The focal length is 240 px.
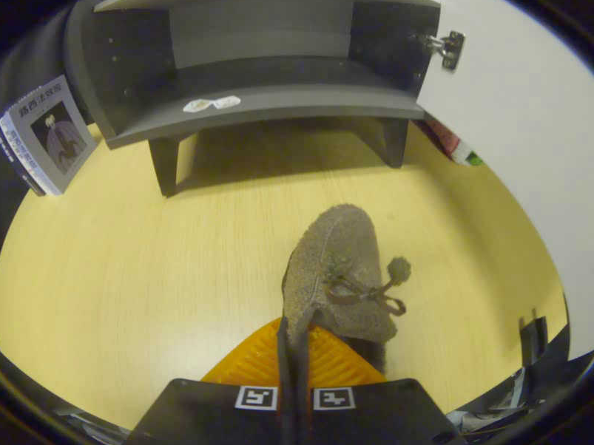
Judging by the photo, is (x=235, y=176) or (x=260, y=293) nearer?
(x=260, y=293)

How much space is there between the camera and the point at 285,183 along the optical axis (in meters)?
0.30

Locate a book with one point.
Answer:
(44, 135)

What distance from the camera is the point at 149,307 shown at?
199mm

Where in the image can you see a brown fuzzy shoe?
[336,272]

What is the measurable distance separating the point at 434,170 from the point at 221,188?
0.33m

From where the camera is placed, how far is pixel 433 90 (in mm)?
202

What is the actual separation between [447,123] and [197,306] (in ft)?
1.10

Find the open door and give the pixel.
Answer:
[544,155]

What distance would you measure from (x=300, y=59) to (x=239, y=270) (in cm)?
41.4

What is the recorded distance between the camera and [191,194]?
0.28m

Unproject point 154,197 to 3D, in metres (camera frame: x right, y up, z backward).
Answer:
(-0.186, 0.039, -0.279)

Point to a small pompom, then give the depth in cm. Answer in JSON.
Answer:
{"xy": [398, 270], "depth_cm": 24.1}

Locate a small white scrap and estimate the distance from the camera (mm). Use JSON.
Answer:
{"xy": [225, 102], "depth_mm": 205}

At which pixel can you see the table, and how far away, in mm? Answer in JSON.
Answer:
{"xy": [114, 272], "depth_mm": 215}

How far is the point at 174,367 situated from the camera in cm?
16.7

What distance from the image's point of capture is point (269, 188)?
29.5 centimetres

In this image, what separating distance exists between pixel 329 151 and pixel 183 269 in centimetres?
26.8

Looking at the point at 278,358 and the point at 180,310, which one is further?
the point at 180,310

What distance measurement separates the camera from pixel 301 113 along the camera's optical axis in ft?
0.69

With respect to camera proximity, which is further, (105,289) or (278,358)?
(105,289)

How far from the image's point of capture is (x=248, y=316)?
206 mm

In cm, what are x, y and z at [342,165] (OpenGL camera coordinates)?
(6.3, 9.1, -32.8)
